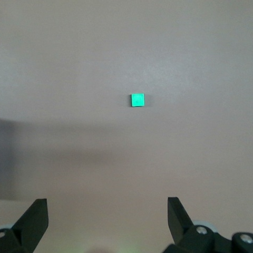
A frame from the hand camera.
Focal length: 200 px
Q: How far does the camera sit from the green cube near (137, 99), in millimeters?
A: 593 mm
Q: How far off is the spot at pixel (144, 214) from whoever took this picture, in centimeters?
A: 67.9 cm
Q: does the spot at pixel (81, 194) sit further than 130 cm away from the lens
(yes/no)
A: No
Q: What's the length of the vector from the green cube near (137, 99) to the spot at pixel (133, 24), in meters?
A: 0.222 m
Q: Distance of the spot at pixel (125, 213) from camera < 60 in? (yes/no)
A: Yes
